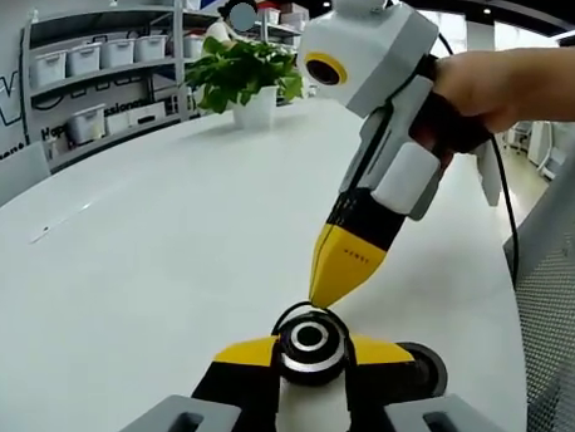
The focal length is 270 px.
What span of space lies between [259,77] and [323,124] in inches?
9.35

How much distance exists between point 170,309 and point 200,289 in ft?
0.095

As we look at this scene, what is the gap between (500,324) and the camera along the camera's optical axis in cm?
12.5

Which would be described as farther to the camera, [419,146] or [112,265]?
[112,265]

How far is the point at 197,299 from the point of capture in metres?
0.182

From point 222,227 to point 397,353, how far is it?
215 mm

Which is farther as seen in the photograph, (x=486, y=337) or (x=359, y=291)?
(x=359, y=291)

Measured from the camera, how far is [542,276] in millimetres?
136

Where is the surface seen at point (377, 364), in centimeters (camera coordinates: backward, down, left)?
(-8.2, 5.4, -3.1)

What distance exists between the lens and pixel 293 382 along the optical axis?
0.391 ft

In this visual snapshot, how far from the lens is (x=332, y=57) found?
12.6cm

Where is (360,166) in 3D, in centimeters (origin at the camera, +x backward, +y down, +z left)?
(-15.8, -3.1, -4.5)

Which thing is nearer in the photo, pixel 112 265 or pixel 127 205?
pixel 112 265

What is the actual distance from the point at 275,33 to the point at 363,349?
15.019ft

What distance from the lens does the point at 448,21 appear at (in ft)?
11.855

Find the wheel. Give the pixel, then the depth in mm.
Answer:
(310, 345), 121 mm

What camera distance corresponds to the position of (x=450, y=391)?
0.323 ft

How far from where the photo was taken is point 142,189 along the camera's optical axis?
0.397m

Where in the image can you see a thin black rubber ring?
(286,314)
